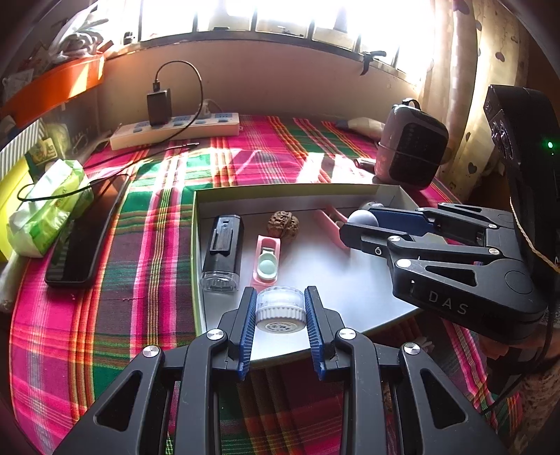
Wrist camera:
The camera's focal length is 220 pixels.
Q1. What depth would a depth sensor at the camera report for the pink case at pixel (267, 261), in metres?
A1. About 0.152 metres from the camera.

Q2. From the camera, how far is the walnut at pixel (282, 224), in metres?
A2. Looks like 0.180 metres.

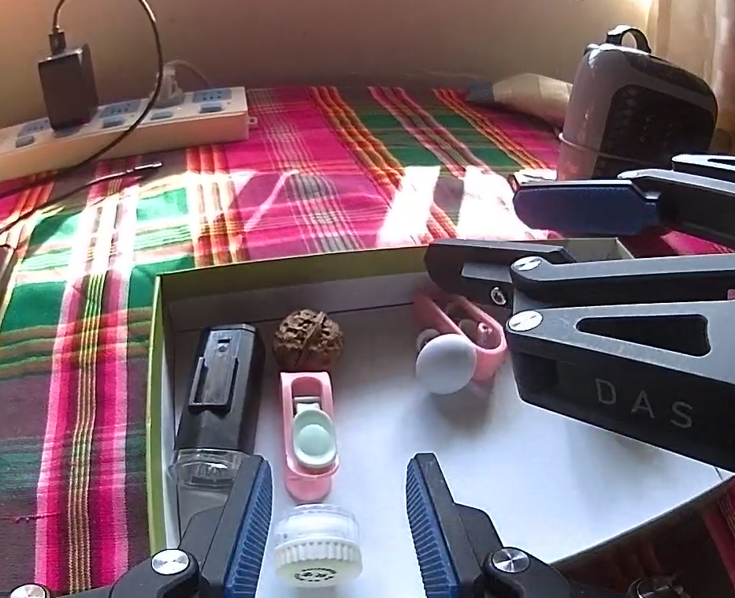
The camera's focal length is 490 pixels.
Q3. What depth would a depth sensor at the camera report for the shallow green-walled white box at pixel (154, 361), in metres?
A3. About 0.158 metres from the camera.

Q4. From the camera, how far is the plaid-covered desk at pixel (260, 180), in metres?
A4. Looks like 0.315 metres.

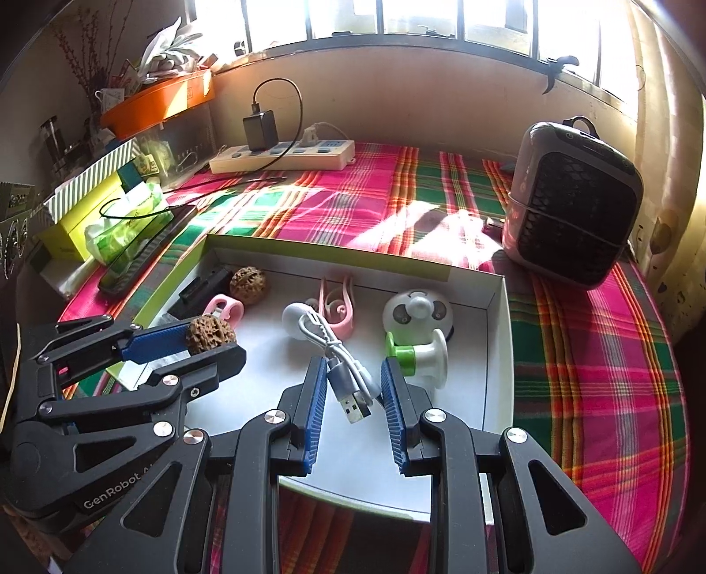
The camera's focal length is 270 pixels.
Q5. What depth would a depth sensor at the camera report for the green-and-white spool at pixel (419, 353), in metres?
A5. About 0.137 metres from the camera.

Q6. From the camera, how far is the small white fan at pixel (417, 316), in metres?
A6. Looks like 0.160 metres.

